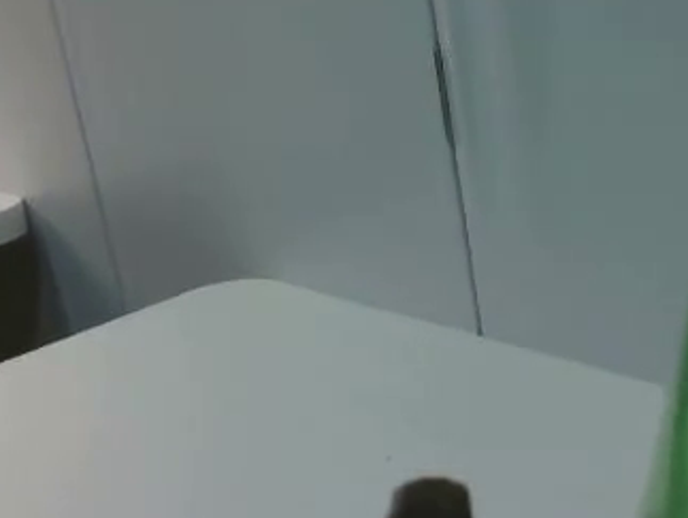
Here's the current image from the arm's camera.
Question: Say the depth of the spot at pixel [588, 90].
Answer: Looks like 51.1 cm.

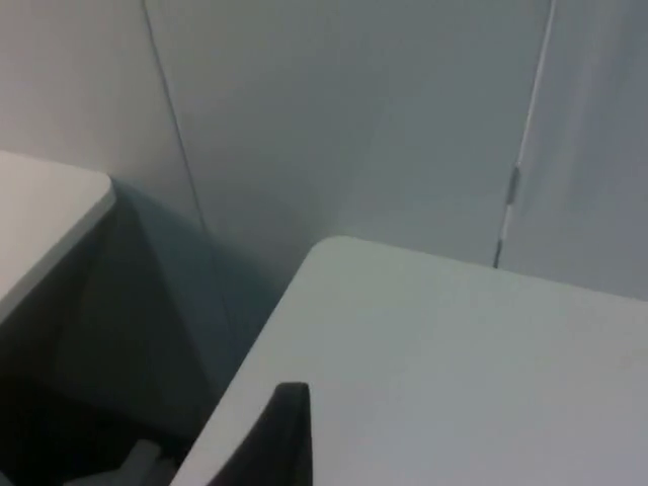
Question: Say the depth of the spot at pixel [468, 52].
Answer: Looks like 52.3 cm.

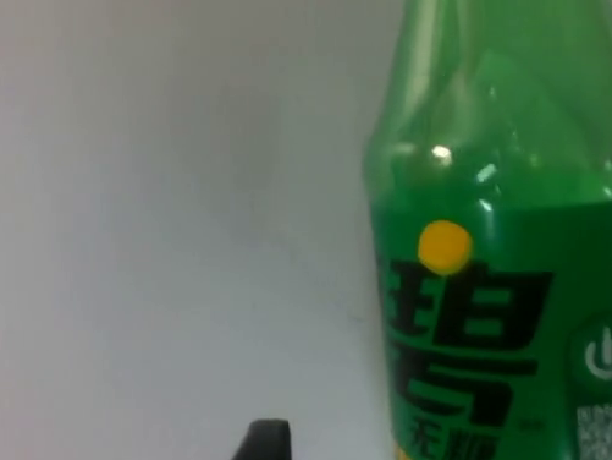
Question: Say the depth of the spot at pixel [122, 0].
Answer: Looks like 18.1 cm.

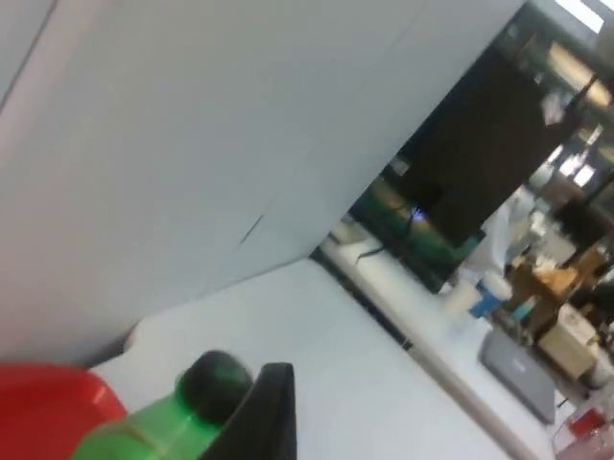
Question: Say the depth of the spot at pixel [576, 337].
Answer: Looks like 183.4 cm.

